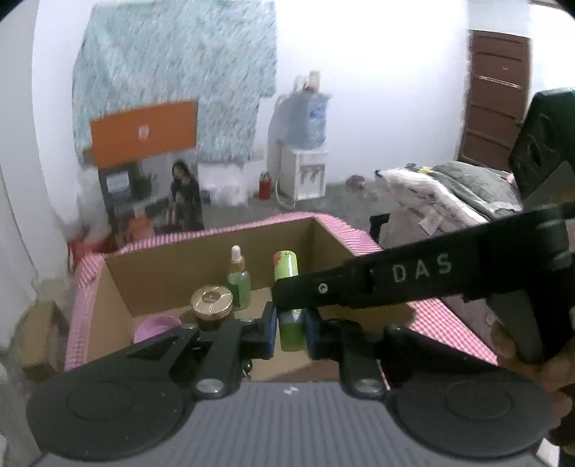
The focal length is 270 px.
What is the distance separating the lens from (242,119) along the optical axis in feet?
5.513

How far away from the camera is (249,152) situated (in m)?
1.820

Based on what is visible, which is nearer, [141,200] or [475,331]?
[475,331]

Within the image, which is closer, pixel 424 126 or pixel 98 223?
pixel 98 223

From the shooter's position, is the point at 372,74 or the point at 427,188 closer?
the point at 427,188

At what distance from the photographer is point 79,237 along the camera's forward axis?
118.2cm

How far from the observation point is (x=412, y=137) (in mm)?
2263

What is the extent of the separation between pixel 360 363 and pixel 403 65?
259.7cm

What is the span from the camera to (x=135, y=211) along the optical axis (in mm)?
1036

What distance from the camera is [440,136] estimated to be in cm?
239.2

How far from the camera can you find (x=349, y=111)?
1.906 m

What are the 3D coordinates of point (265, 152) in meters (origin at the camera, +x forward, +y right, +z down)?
(1.880, -0.176, -0.694)

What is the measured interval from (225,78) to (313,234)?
1595 millimetres

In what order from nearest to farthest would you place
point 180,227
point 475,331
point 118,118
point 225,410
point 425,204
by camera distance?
1. point 225,410
2. point 475,331
3. point 425,204
4. point 118,118
5. point 180,227

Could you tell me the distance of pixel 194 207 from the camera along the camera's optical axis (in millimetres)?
1187

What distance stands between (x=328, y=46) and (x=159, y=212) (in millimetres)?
1651

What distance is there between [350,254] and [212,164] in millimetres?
1659

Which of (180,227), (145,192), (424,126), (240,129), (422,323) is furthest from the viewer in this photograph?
(424,126)

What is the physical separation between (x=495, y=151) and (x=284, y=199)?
238.3cm

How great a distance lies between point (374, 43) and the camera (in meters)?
1.640

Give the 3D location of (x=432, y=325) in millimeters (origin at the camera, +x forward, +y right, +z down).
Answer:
(361, 221, 121)

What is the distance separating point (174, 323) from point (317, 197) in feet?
5.712

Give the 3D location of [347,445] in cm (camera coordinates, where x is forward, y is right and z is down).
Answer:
(4.1, 1.1, 3.9)
